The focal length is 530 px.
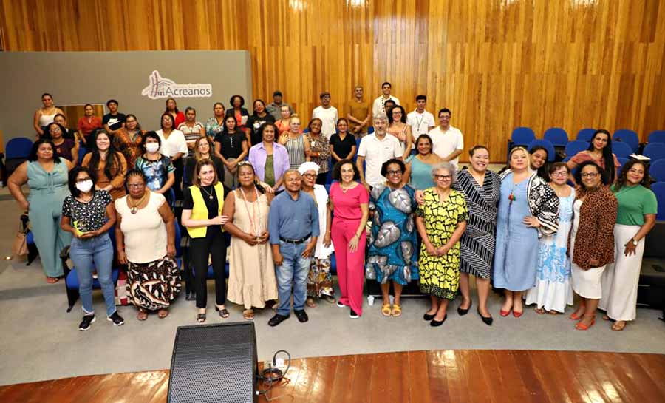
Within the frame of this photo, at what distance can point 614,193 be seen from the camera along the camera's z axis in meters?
4.83

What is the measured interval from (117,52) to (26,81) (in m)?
1.83

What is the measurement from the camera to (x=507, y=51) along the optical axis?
436 inches

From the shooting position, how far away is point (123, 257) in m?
5.12

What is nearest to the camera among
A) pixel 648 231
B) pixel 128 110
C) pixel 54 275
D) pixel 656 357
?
pixel 656 357

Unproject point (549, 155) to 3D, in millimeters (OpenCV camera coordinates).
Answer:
(3654, -772, 8883)

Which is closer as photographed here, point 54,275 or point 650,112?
point 54,275

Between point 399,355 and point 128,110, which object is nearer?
point 399,355

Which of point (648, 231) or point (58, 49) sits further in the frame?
point (58, 49)

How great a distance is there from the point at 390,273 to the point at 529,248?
1308 millimetres

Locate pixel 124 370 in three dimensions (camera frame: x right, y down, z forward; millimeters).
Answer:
(-1687, 1373, 4277)

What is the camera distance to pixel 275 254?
490 cm

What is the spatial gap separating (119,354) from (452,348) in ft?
9.42

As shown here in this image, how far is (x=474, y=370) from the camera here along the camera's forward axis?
388cm

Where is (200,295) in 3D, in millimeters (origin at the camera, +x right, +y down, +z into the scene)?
(-1275, 907, 5098)

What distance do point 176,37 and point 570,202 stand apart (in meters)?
9.49

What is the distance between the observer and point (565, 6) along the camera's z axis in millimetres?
10742

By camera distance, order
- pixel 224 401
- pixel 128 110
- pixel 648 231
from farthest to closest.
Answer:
pixel 128 110 > pixel 648 231 > pixel 224 401

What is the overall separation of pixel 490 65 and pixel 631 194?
23.2 ft

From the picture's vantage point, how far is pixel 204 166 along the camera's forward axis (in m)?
4.87

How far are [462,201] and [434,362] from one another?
148 cm

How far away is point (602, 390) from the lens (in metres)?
3.59

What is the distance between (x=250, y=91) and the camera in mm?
11516
